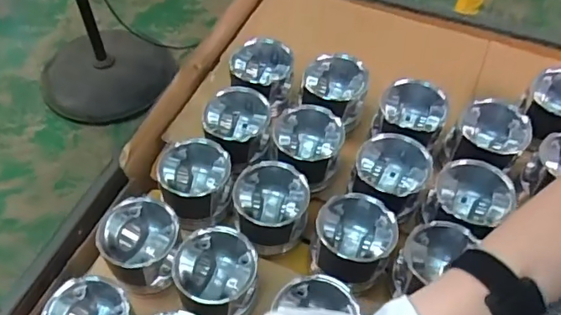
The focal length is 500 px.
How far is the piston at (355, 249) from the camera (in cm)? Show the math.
Opposite edges: (373, 197), (333, 277)
Actual size ≈ 10.9 cm
Apparent size = √((373 − 333)² + (277 − 197)²) = 89 px
Distance from the camera = focal length × actual size / apparent size = 500 × 10.9 / 89 = 61.2 cm
